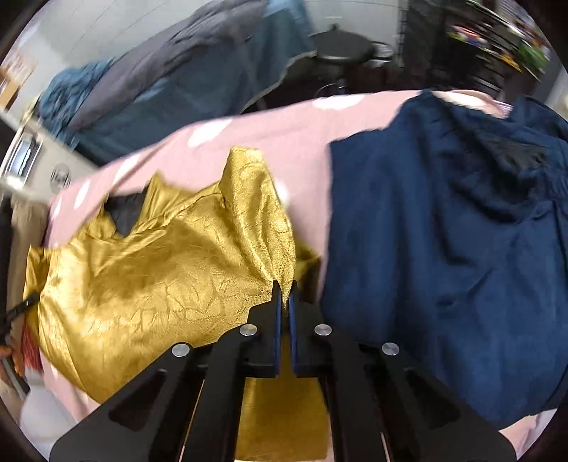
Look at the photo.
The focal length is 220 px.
Locate the round black stool with one point. Answer in JSON.
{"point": [342, 49]}

